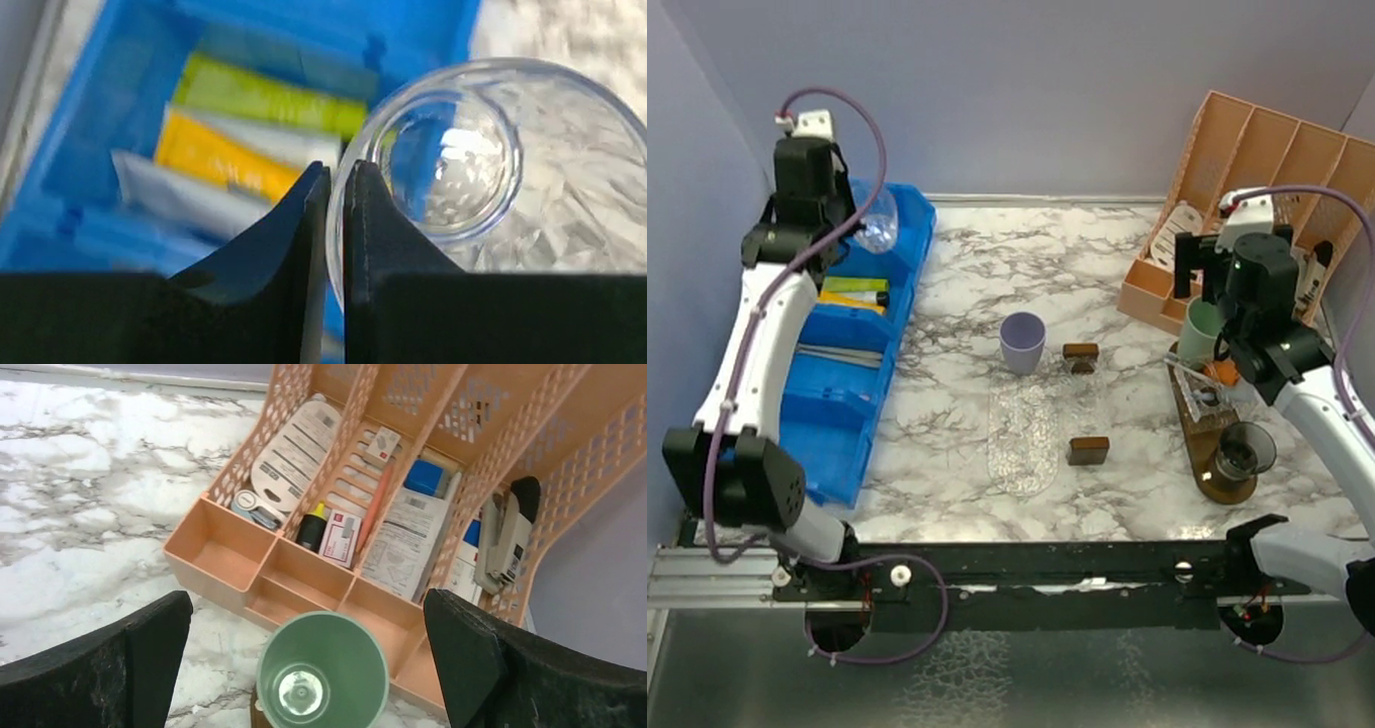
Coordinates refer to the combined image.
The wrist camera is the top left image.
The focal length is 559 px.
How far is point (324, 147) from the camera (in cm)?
41.4
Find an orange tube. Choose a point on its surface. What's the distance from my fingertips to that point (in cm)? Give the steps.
Where the fingertips would meet: at (340, 173), depth ≈ 14.9 cm
Orange tube: at (227, 161), depth ≈ 39.3 cm
Forward = object depth − fingertip depth = 39.3 − 14.9 = 24.4 cm
Right of the fingertips ≈ -9.1 cm
Down from the fingertips ≈ 2.2 cm
Straight-line distance = √(forward² + right² + down²) = √(24.4² + (-9.1)² + 2.2²) = 26.1 cm
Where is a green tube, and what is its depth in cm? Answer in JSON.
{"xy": [270, 97], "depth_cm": 42.6}
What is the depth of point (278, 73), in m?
0.424
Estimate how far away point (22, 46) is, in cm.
46.3
